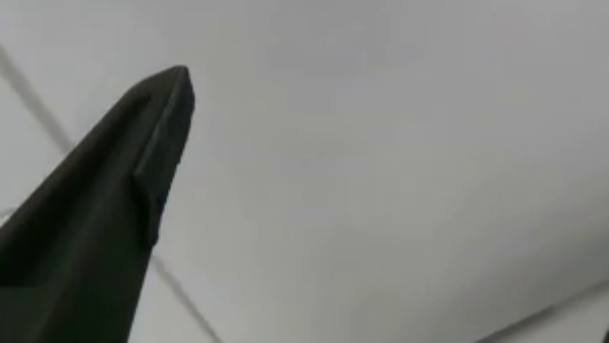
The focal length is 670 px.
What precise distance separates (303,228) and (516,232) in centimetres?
19.1

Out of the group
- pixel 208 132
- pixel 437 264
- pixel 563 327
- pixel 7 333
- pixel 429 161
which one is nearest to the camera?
pixel 7 333

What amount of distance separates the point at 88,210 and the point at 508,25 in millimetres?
269

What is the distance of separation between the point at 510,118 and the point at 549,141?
52mm

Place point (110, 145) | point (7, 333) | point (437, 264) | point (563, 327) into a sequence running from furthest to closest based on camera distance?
point (563, 327)
point (437, 264)
point (110, 145)
point (7, 333)

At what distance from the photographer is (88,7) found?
0.796 feet

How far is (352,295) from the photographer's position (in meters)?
0.458

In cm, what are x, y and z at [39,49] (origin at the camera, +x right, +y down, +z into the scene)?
(-9.3, -4.4, 25.0)

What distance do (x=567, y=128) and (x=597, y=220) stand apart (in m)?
0.160

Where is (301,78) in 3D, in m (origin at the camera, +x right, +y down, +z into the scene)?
(0.000, -0.042, 0.300)

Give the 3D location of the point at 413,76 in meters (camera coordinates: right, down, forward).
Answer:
(0.054, -0.047, 0.322)

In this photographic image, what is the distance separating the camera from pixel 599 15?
1.117 ft

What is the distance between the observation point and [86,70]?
0.262m

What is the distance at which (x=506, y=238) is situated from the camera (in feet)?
1.596

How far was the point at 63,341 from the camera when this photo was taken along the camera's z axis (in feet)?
0.278

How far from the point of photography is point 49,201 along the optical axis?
9.8 centimetres

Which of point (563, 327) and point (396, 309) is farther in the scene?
point (563, 327)

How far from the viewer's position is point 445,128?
0.361 m

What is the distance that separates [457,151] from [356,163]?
0.067 metres

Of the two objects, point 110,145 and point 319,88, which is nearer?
point 110,145

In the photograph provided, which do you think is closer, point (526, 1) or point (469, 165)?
point (526, 1)

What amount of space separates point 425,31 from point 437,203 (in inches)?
5.64

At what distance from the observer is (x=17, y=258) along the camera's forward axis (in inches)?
3.60
